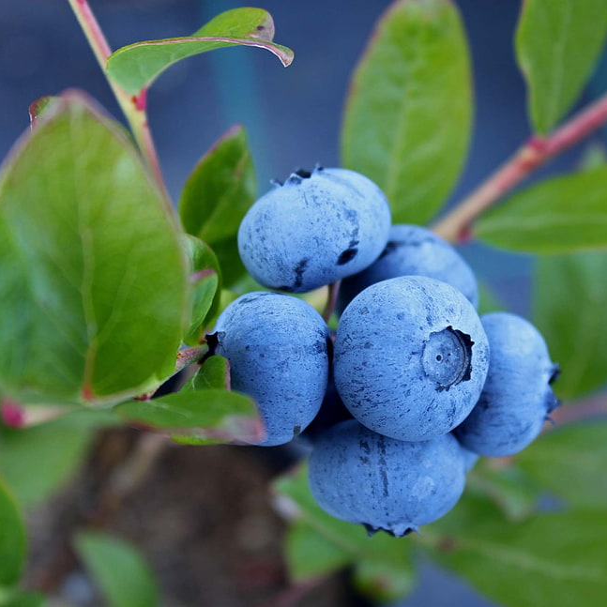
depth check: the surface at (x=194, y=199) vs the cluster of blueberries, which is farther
the surface at (x=194, y=199)
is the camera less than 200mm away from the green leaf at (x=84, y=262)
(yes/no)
yes
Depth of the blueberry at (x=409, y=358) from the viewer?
around 107mm
